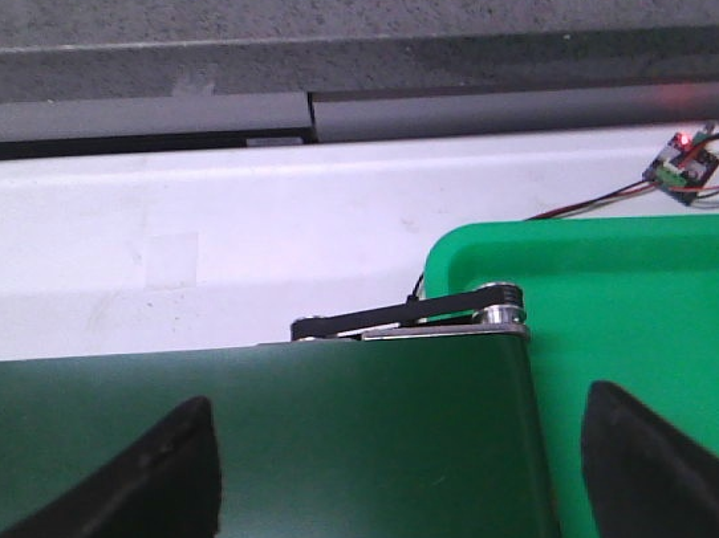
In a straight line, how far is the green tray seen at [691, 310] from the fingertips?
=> About 0.316 meters from the green tray seen at [691, 310].
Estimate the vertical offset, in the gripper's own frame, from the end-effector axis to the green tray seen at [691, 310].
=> The gripper's vertical error to the green tray seen at [691, 310], expressed in its own frame, is 0.090 meters down.
